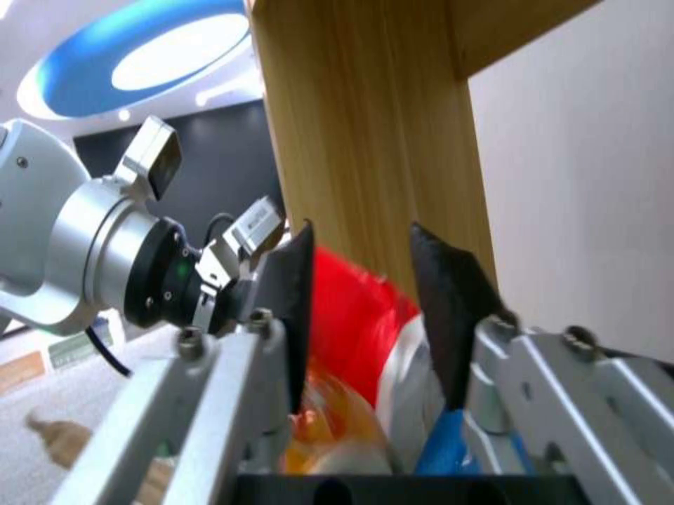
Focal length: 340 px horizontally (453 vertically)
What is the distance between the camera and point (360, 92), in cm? Roughly 56.6 cm.
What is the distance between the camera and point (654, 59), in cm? Roughly 60.3 cm.
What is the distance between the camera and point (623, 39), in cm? Roughly 63.3 cm.
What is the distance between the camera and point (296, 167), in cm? Roughly 51.5 cm.
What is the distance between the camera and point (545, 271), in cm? Roughly 88.0 cm.
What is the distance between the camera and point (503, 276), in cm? Roughly 99.6 cm.
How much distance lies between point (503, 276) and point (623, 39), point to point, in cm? Roughly 50.8 cm.
